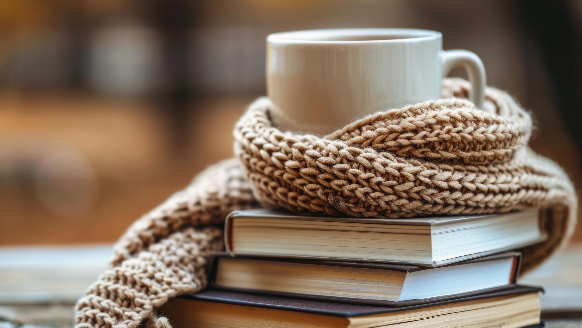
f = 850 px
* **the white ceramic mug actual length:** 12.6cm.
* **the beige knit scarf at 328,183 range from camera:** 47.8cm.
